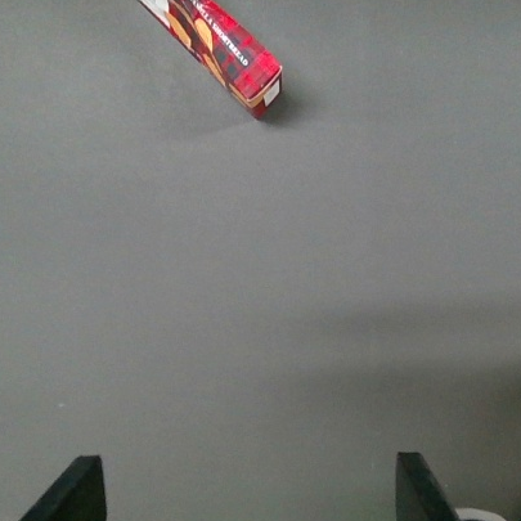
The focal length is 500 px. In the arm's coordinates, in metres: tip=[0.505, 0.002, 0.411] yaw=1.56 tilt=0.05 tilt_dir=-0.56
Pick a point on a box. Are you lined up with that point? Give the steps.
Box: at (218, 48)
Spot straight below the gripper: (279, 269)
Error right in the picture ≈ -0.047 m
Error up in the picture ≈ 0.208 m
Picture right, in the arm's axes = (cos(yaw), sin(yaw)) = (cos(1.56), sin(1.56)) = (0.011, 1.000)
Picture up, in the arm's axes = (-sin(yaw), cos(yaw)) = (-1.000, 0.011)
Move = error right × picture right + error up × picture up = -0.047 × (0.011, 1.000) + 0.208 × (-1.000, 0.011) = (-0.209, -0.045) m
New position = tip + move = (0.505, 0.002) + (-0.209, -0.045) = (0.296, -0.043) m
Length of the move = √((-0.209)² + (-0.045)²) = 0.214 m
Lined up (within 0.02 m)? 0.214 ≥ 0.02, so no
